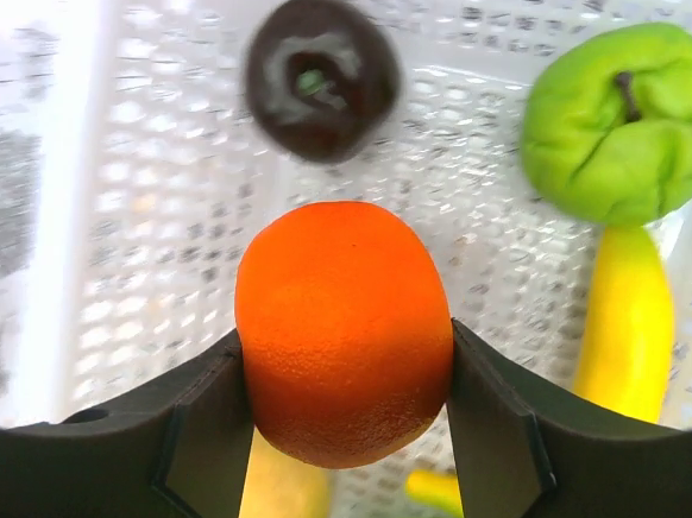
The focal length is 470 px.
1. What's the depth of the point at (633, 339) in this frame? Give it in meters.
about 0.173 meters
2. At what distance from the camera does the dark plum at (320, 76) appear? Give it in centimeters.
about 16.9 centimeters
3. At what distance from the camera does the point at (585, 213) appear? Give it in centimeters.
about 15.9 centimeters
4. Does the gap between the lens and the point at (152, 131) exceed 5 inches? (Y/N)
Y
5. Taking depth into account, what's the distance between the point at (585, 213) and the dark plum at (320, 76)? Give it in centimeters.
about 10.5 centimeters
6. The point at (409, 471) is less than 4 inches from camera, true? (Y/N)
N
